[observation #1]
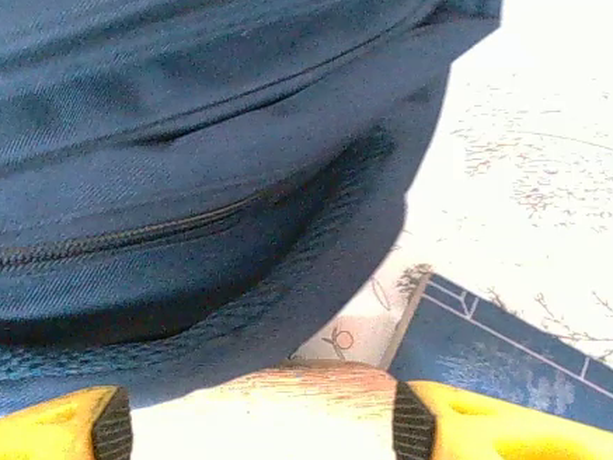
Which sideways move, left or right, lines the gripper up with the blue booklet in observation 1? right
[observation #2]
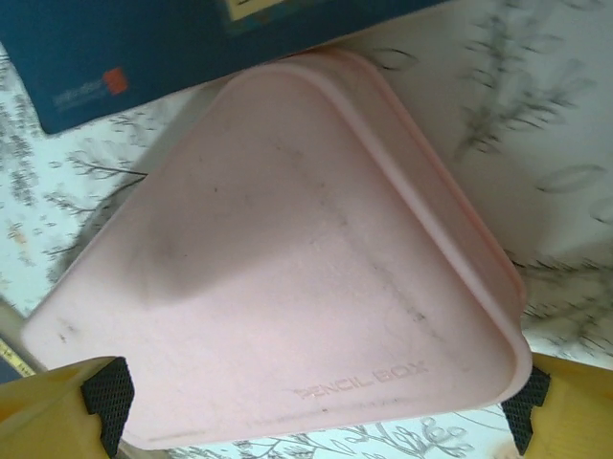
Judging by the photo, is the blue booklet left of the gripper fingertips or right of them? left
